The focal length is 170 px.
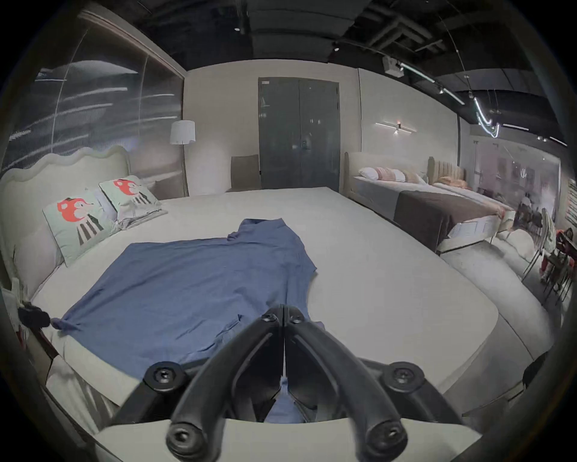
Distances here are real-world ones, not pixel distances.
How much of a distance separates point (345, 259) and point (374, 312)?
184 mm

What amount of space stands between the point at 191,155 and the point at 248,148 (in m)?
1.024

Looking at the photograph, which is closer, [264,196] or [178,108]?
[264,196]

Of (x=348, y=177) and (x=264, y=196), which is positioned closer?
(x=264, y=196)

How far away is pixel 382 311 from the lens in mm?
266

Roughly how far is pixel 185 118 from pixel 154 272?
10.308ft

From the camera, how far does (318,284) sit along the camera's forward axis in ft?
1.137

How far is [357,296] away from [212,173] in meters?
2.998

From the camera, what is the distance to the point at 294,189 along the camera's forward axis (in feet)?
4.522

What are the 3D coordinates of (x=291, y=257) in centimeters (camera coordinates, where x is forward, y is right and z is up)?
(43.1, 0.8, -6.4)

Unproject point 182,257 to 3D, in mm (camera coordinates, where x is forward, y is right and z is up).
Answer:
(430, -306, -75)

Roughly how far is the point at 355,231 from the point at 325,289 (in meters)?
0.332

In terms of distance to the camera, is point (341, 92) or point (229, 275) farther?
point (341, 92)

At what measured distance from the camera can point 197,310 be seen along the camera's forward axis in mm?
264

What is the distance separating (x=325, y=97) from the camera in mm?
2362

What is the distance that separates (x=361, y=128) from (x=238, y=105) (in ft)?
7.333

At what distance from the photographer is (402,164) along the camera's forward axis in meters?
2.762

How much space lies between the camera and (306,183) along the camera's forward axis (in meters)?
2.978

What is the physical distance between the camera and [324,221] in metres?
0.694

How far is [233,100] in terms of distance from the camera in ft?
7.303

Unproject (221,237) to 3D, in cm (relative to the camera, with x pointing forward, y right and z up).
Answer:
(56.1, -23.4, -1.8)

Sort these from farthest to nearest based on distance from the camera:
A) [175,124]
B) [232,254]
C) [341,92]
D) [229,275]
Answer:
[341,92], [175,124], [232,254], [229,275]

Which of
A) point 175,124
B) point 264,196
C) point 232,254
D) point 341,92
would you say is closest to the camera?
point 232,254
